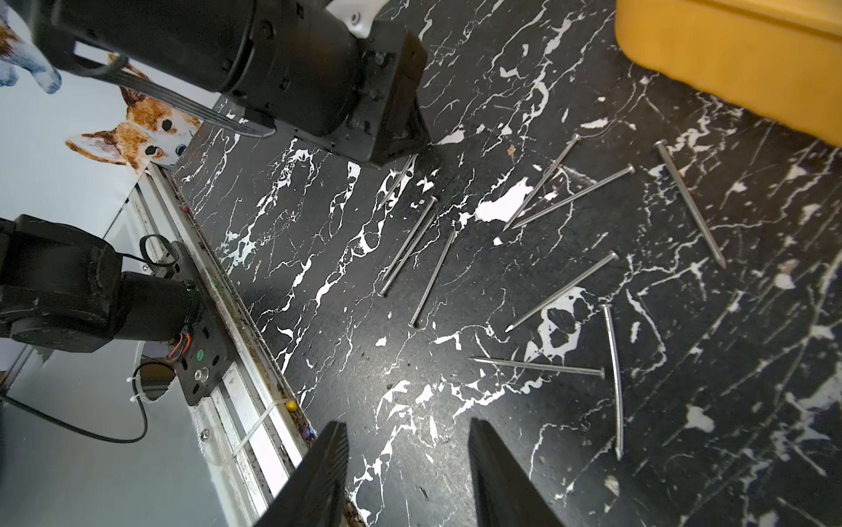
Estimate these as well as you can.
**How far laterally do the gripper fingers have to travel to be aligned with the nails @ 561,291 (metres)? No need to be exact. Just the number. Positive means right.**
0.09

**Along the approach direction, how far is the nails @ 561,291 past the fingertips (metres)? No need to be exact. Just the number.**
0.09

